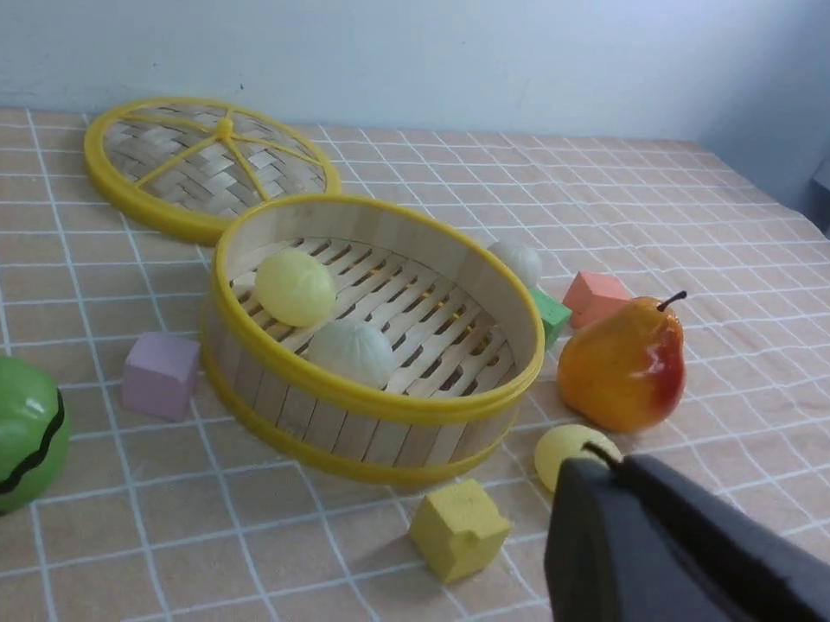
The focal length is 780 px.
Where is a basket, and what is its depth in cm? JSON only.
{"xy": [405, 434], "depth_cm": 43.2}
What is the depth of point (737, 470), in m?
0.55
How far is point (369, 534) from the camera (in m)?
0.43
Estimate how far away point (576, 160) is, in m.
0.95
